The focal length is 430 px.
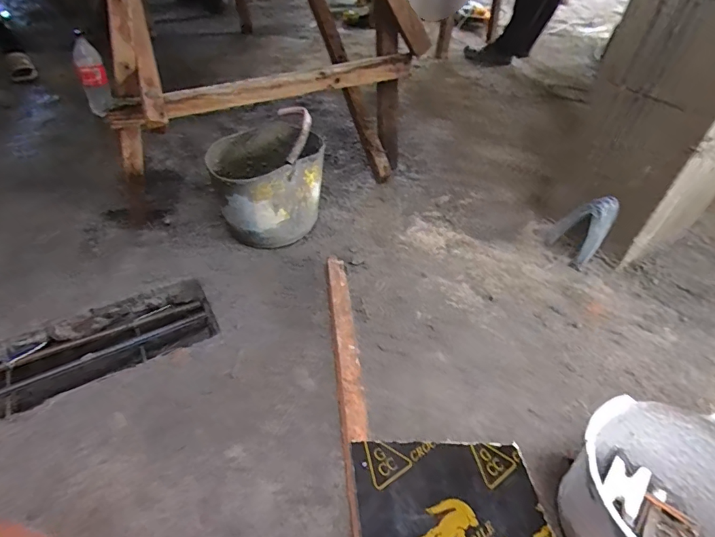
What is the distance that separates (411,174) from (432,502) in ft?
3.506

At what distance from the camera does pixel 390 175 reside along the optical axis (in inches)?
57.49

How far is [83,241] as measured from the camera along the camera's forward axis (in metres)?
1.075

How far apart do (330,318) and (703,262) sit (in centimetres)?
106.3

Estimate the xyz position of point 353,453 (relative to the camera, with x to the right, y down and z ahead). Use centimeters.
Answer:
(-0.8, 31.5, 73.6)

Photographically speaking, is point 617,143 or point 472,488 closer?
point 472,488

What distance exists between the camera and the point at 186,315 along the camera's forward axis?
1056 millimetres

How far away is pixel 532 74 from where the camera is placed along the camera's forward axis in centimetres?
224.4

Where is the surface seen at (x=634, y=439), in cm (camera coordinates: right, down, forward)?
(46.3, 28.7, 75.6)

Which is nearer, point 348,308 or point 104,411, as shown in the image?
point 104,411

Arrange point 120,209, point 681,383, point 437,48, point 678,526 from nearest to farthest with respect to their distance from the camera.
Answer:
point 678,526, point 681,383, point 120,209, point 437,48

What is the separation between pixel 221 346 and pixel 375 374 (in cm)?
33.9

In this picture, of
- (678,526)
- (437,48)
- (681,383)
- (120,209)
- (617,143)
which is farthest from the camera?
(437,48)

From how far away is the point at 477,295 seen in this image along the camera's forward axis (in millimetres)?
1108

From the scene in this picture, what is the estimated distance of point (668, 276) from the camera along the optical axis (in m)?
1.195

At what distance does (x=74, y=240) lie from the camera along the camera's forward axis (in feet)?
3.587

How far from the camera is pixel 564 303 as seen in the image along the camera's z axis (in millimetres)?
1103

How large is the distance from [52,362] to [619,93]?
4.786 feet

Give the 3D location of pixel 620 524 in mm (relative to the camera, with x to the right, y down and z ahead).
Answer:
(338, 330, 580)

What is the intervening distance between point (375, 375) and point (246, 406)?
269mm

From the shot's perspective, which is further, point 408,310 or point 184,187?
point 184,187

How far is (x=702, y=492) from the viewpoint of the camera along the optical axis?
2.381 feet

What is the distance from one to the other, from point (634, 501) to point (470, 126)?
1.481 meters
